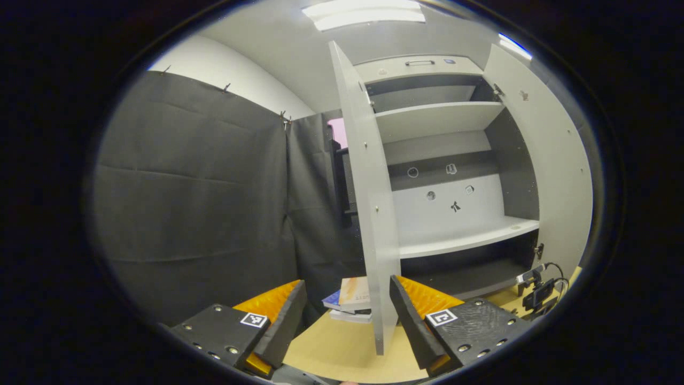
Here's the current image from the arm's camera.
> Based on this photo, what's the distance between the cabinet at column 453, row 160 and point column 457, row 117? In centimeters, please.
Approximately 23.3 centimeters.
> Which is closest to the camera between point column 435, row 284 and the cabinet at column 453, row 160?
Point column 435, row 284.
> Where along the depth axis is point column 405, row 250, counting from the camera? In centimeters, please.
Approximately 44.9 centimeters.
> what depth is point column 310, row 233 at
In centimeters, please.
Approximately 114.0 centimeters.
> Please report the distance between the lens and point column 444, row 217. In centimeters, please.
Approximately 64.0 centimeters.
> Need to know the nearer one: point column 457, row 117 or point column 235, row 297.
Point column 457, row 117.
> What is the distance between point column 310, row 233 and point column 444, row 217, measured point to point? In centimeters, please.
Approximately 85.5 centimeters.
> Does point column 293, row 286 fall at a range of less than 30 centimeters from the camera? Yes or no?
Yes.
